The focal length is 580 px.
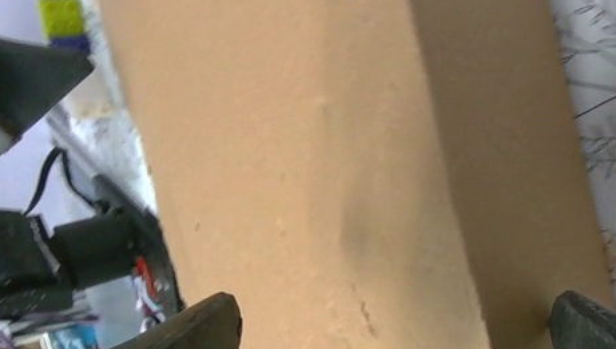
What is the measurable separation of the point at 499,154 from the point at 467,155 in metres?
0.012

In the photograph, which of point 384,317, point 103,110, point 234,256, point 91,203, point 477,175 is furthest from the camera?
point 91,203

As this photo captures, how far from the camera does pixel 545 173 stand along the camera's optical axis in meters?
0.149

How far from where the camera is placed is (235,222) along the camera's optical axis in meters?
0.231

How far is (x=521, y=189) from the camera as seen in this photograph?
0.142 m

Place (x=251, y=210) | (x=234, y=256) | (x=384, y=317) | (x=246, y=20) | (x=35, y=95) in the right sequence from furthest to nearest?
(x=35, y=95) → (x=234, y=256) → (x=251, y=210) → (x=246, y=20) → (x=384, y=317)

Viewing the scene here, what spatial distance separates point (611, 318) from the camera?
10.5 centimetres

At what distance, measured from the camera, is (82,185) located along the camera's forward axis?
71.8 centimetres

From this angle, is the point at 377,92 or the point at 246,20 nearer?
the point at 377,92

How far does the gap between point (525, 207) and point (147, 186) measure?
0.429 meters

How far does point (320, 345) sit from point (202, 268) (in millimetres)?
98

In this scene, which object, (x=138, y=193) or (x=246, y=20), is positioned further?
(x=138, y=193)

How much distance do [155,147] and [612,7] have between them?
21.3 cm

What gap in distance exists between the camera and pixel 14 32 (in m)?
0.754

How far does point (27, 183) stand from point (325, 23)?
2.497ft

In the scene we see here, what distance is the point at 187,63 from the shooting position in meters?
0.237

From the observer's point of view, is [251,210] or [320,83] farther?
[251,210]

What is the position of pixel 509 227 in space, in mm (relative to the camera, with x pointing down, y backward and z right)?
(13, -138, 50)

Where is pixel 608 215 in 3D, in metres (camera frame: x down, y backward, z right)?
(0.012, -0.159, 0.089)

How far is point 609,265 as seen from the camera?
0.162m

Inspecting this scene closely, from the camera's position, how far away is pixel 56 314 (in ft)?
2.865

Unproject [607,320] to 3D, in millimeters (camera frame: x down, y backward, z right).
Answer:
(28, -104, 59)

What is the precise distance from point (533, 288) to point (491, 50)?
61 mm
